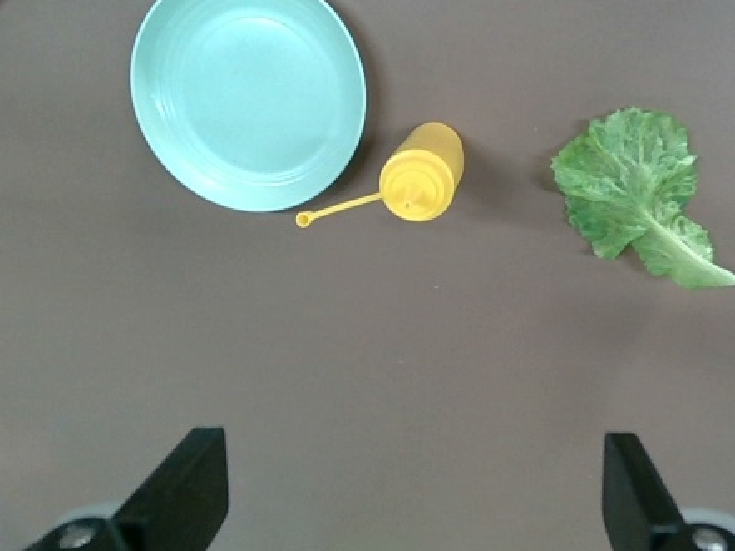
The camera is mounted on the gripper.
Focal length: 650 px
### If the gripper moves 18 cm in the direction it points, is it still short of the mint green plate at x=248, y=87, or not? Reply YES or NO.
YES

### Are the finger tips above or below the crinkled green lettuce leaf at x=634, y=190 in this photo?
below

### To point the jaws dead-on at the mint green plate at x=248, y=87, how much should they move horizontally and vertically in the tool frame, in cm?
16.6 cm to the left and 12.0 cm up

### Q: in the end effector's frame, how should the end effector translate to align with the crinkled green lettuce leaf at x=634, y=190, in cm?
15.2 cm to the right and 3.6 cm up

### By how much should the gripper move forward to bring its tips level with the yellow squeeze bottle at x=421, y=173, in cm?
~24.5 cm

